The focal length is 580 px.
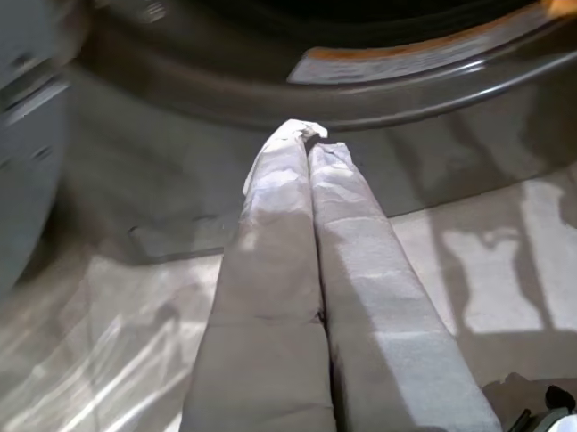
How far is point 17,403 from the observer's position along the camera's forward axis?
675 mm

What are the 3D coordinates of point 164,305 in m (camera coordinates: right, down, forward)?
(-0.154, 0.111, 0.717)

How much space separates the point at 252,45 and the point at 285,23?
0.102 feet

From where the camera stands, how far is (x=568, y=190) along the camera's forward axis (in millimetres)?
794

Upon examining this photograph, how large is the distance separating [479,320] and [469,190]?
16.2 centimetres

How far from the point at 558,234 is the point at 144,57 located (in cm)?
59.1

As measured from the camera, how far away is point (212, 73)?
0.450 meters

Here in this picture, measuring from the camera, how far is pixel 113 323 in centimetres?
71.0

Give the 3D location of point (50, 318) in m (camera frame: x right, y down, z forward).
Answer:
(-0.297, 0.127, 0.712)

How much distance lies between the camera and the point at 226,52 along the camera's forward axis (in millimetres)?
444

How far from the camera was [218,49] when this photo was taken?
0.441 m

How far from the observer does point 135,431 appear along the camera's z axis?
2.181 ft

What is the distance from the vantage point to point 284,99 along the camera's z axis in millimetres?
481

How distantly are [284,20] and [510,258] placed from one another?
0.469m

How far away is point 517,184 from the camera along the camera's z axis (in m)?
0.790

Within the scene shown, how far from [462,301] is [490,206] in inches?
5.38

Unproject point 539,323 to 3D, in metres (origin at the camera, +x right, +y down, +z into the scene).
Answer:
(0.305, 0.130, 0.732)
